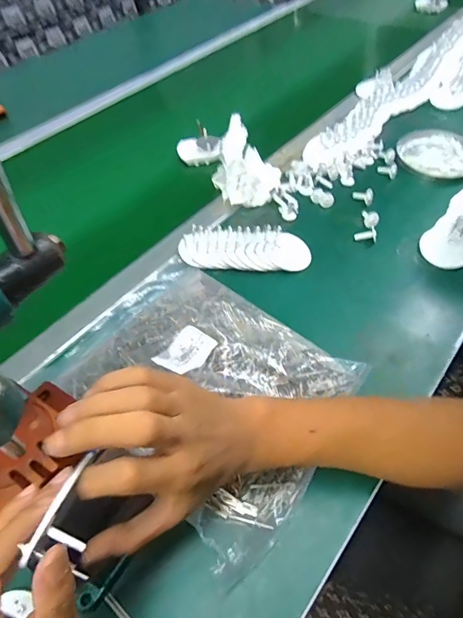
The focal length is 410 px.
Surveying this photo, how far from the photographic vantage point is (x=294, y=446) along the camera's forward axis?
1.019ft

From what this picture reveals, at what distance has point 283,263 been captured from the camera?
518 millimetres

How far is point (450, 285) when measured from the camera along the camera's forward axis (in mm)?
504

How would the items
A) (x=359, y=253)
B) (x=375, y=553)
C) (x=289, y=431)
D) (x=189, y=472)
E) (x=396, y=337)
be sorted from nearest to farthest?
(x=189, y=472) → (x=289, y=431) → (x=396, y=337) → (x=359, y=253) → (x=375, y=553)

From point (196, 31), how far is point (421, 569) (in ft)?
7.940

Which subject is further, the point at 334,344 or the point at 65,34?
the point at 65,34

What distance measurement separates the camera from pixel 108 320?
47.3cm

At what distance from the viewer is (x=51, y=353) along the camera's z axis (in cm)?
46.4

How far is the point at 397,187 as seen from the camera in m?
0.608

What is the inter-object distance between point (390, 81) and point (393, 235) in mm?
419

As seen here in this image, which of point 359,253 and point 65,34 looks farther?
point 65,34

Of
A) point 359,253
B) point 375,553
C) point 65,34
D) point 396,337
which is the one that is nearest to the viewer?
point 396,337

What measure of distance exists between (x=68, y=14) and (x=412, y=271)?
2.309 m

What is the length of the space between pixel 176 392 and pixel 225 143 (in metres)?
0.434

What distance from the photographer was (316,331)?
495 millimetres

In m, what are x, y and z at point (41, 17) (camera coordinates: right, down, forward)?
(-0.900, -1.375, 1.921)

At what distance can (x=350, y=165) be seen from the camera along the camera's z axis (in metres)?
0.640

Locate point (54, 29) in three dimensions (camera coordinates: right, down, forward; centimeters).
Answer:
(-86.7, -136.8, 199.4)

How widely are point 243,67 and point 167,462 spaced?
1678 millimetres

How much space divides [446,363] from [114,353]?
35.1 centimetres

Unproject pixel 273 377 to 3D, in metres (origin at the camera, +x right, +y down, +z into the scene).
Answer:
(0.042, 0.068, 0.401)

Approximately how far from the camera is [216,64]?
1573 millimetres

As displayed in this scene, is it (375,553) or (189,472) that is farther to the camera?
(375,553)
